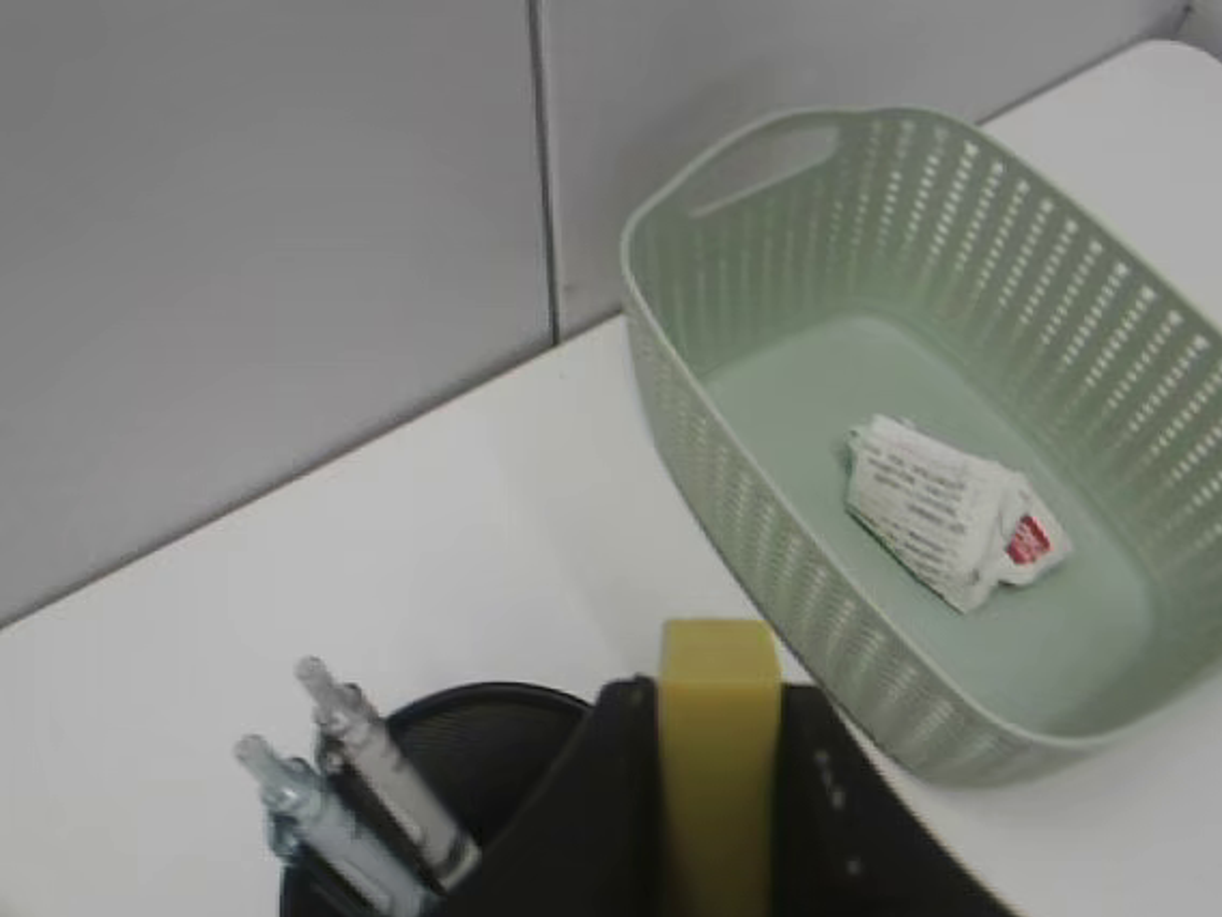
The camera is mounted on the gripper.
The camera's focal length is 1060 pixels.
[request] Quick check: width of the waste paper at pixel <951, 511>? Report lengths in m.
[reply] 0.046
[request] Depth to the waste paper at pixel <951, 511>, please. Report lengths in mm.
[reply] 355
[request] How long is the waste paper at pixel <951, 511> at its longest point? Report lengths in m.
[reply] 0.079
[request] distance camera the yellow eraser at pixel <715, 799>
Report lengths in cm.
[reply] 10.5
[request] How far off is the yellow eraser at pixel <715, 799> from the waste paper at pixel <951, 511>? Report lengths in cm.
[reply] 26.5
